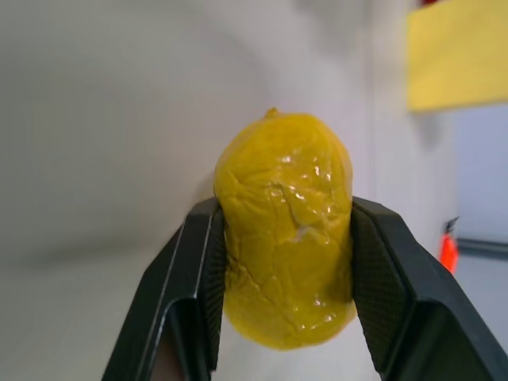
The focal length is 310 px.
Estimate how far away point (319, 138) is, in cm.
8.0
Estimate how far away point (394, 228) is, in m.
0.07
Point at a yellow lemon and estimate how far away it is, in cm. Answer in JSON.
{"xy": [282, 182], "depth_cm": 7.5}
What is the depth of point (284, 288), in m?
0.08
